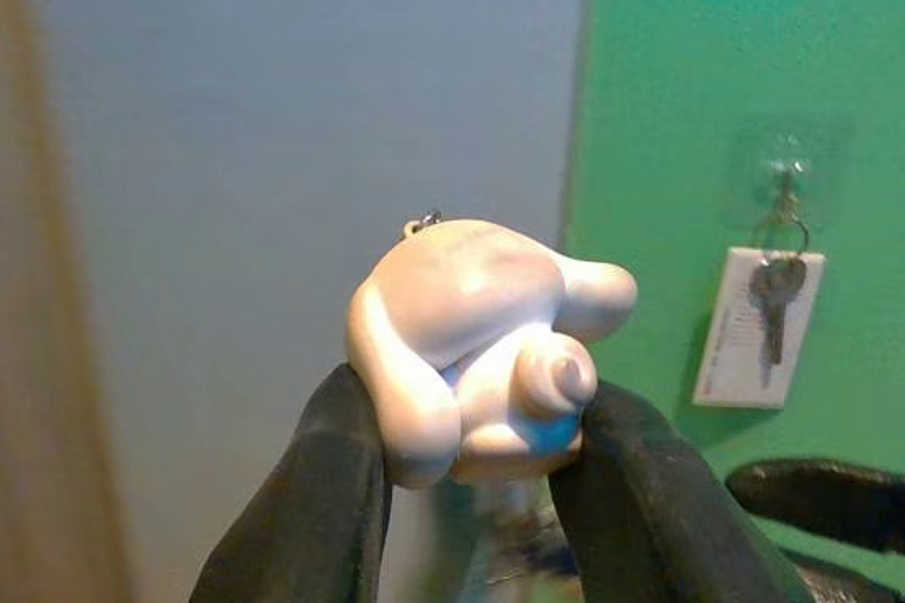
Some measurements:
- Edge to edge, how wide is the cream-coloured charm? Use cm. Use a full sentence.
- The width across the cream-coloured charm works out to 3.4 centimeters.
- distance from camera to the white card? Use cm. Use a full sentence.
- Looking through the camera, the white card is about 35.2 centimeters away.
- Tell me the distance from the viewpoint to the cream-coloured charm. Use cm. Use a full sentence.
- The cream-coloured charm sits 8.6 centimeters from the camera.
